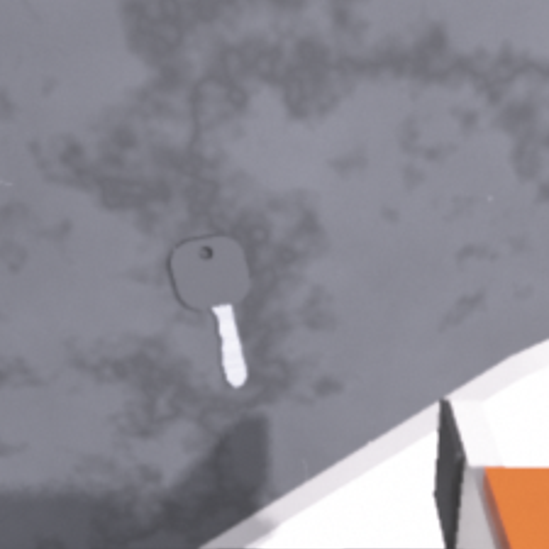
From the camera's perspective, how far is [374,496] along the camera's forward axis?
0.872 feet

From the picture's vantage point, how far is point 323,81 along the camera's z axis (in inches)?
8.65

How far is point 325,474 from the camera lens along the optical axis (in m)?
0.26

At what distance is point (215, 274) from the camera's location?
235 millimetres

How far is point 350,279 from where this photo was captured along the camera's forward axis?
9.45 inches

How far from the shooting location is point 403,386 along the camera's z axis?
0.833ft

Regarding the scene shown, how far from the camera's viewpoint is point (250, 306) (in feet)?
0.80

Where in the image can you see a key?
(215,289)

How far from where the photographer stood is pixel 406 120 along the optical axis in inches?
8.81
